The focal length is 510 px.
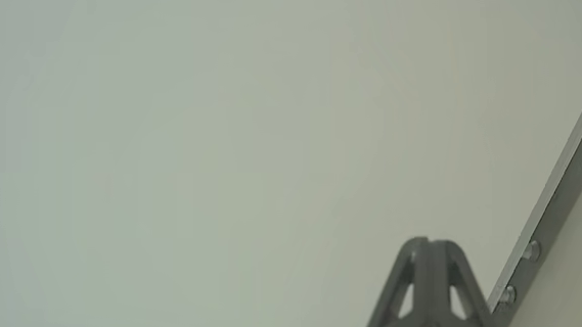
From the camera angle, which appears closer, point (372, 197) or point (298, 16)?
point (298, 16)

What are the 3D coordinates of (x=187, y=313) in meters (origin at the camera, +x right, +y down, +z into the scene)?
(-0.150, 0.225, 0.785)

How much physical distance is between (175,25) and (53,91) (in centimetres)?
15.7

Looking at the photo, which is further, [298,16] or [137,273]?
[137,273]

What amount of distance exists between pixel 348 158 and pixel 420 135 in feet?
0.334

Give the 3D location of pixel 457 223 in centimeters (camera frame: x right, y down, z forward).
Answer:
(24.5, 8.8, 71.5)

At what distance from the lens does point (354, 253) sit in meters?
0.740

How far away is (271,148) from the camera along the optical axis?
0.672 metres

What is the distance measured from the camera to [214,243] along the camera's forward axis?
0.732 meters

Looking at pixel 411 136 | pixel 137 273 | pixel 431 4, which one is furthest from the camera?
pixel 137 273

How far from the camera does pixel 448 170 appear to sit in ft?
2.225

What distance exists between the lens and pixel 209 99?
0.646m

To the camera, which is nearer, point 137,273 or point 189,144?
point 189,144

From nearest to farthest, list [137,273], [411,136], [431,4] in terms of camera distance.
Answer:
[431,4] < [411,136] < [137,273]

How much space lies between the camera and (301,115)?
65.2cm

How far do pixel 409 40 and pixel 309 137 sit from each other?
0.573ft

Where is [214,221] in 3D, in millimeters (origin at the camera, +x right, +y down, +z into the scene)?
(-99, 80, 718)

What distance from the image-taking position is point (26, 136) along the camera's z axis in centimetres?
66.3

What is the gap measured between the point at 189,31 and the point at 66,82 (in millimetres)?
148

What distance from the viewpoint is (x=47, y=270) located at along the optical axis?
0.745 metres

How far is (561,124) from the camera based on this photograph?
0.642 metres

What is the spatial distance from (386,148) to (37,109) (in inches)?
16.02

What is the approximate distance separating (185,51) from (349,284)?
0.396 m
